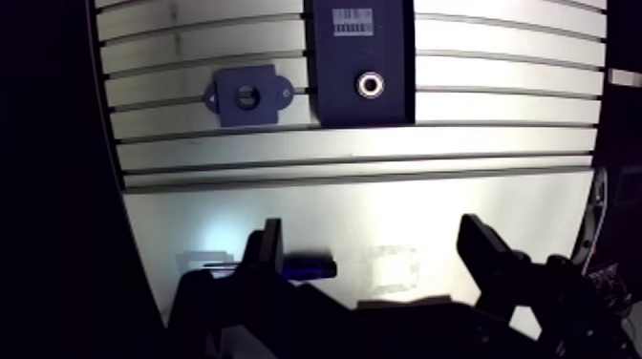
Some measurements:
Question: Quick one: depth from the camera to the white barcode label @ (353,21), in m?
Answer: 0.430 m

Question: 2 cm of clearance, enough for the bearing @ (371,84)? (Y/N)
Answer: N

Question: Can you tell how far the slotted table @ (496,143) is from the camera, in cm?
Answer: 49.9 cm

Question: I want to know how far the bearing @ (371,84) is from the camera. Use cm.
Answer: 46.0 cm

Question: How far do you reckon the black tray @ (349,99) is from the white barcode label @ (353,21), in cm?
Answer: 10.4 cm

